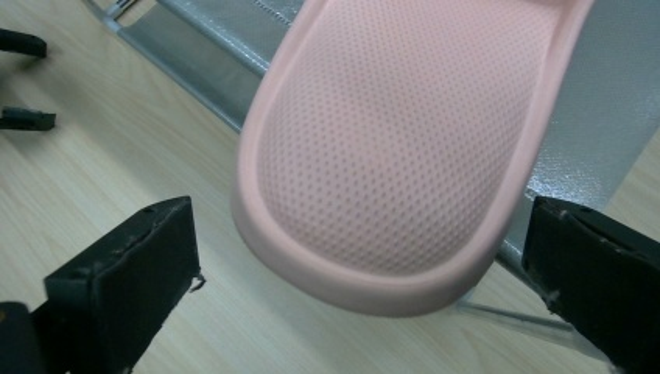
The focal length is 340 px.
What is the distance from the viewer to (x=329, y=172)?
0.097 m

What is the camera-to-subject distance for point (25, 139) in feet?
1.173

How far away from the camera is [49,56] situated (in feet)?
1.267

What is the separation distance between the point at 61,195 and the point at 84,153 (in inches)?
1.87

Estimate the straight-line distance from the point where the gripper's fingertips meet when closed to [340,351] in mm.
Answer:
215

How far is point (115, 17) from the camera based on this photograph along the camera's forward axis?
0.391 meters

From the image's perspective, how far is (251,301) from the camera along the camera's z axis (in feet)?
0.970

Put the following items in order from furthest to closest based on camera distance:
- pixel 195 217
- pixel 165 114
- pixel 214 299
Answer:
pixel 165 114 > pixel 195 217 > pixel 214 299

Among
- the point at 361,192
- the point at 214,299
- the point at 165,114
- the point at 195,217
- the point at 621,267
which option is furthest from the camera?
the point at 165,114

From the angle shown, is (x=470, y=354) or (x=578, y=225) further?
(x=470, y=354)

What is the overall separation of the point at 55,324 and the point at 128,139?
0.343 metres

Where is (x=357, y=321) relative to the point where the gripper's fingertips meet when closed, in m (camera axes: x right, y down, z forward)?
(0.015, 0.109, 0.176)

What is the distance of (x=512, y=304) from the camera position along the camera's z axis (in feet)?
0.932

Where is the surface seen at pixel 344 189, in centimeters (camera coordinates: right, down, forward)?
(0.4, 0.1, 9.6)

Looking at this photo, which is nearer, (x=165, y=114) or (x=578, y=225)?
(x=578, y=225)

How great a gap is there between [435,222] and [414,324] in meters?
0.224

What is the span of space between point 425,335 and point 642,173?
241 mm

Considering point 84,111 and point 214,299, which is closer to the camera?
point 214,299

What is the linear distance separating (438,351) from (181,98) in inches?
13.64

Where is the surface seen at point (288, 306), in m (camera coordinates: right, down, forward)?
(-0.035, 0.104, 0.294)

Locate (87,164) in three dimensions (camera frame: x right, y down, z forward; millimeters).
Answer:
(-248, -23, 345)

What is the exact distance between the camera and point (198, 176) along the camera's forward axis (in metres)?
0.333

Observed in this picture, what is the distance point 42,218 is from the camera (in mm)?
332

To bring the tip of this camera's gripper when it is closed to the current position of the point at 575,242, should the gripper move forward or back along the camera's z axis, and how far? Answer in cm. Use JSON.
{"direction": "back", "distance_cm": 3.8}

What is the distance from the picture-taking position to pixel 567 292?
0.254ft

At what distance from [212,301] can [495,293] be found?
245 millimetres

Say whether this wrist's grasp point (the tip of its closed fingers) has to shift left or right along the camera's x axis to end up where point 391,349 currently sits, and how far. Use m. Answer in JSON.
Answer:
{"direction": "right", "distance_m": 0.043}
